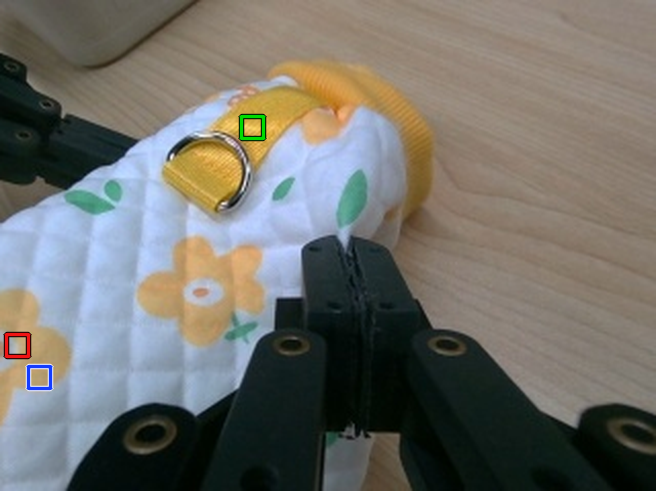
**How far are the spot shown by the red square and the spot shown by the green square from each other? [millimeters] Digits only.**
78

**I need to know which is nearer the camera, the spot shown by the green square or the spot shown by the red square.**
spot shown by the red square

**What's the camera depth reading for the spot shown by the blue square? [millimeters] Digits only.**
88

